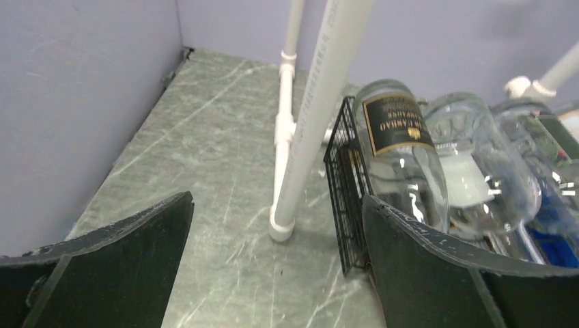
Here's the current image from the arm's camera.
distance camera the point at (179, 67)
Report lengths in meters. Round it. About 0.65 m.
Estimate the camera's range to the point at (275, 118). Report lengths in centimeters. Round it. About 57 cm.
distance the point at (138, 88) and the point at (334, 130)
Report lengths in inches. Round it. About 14 in.
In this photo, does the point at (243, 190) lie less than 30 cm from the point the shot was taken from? No.
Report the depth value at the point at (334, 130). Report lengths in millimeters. About 448 mm.
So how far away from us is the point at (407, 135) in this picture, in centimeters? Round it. About 31 cm.
